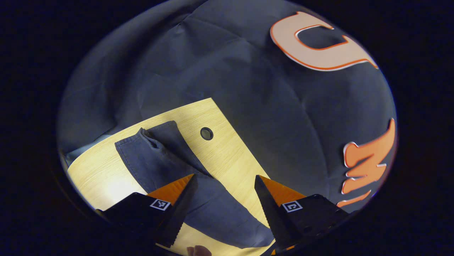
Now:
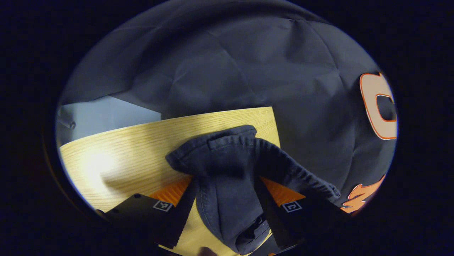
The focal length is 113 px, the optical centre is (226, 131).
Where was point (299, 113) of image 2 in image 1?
[229, 93]
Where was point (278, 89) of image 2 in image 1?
[206, 81]
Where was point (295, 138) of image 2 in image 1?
[241, 116]
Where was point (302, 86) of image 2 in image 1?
[218, 69]
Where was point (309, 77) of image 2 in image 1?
[217, 58]
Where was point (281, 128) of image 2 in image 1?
[227, 112]
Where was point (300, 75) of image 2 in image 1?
[212, 61]
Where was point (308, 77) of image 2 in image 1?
[217, 59]
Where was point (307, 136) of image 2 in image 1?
[248, 110]
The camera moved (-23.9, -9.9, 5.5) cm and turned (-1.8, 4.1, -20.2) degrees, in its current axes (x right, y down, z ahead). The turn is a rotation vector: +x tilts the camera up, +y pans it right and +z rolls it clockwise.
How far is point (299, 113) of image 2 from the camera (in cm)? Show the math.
In image 1: (229, 93)
Lens distortion: too large to triangulate
Depth: about 37.5 cm
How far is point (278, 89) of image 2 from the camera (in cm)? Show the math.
In image 1: (206, 81)
Lens distortion: too large to triangulate
Depth: about 39.4 cm
